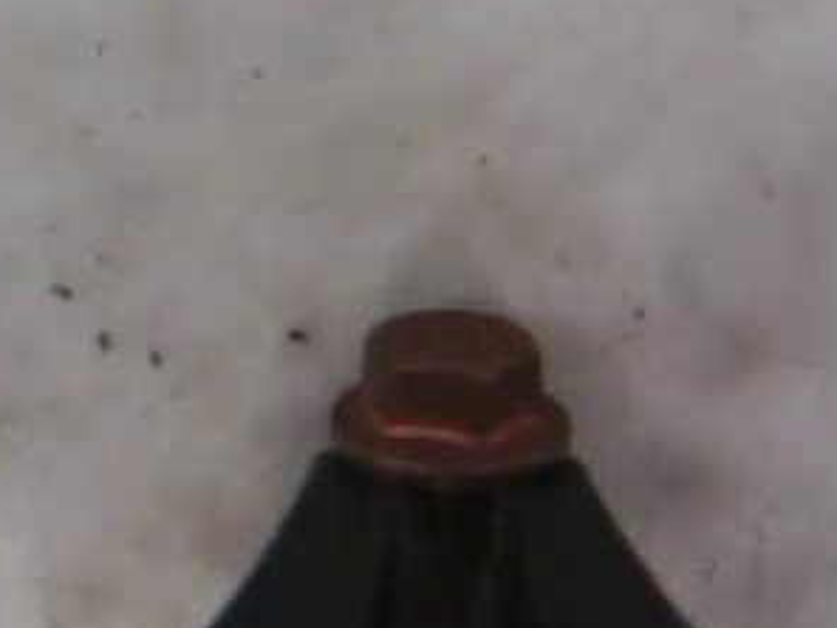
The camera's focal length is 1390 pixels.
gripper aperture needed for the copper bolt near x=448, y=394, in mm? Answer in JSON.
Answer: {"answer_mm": 18}
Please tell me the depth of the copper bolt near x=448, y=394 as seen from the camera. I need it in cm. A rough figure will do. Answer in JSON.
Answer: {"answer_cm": 11}
